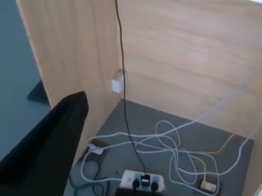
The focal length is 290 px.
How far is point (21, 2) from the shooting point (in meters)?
0.80

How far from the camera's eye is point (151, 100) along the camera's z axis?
150.3 cm

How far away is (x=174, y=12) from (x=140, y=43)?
226 mm

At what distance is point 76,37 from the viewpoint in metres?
1.05

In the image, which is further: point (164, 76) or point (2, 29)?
point (2, 29)

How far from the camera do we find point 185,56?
4.042 ft

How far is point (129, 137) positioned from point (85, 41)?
53.3 centimetres

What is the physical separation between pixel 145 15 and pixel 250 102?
22.83 inches

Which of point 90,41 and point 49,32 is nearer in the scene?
point 49,32

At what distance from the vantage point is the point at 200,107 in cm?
138.7

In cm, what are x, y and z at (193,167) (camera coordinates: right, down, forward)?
(28.3, 31.4, 130.4)

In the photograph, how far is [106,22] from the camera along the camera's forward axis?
3.920 feet

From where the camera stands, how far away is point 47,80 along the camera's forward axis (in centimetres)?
99.9

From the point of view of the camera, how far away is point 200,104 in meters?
1.37

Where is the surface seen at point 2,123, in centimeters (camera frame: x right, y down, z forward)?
(-61.4, 12.8, 155.4)

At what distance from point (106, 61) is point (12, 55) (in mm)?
836

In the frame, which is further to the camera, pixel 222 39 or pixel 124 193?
pixel 124 193
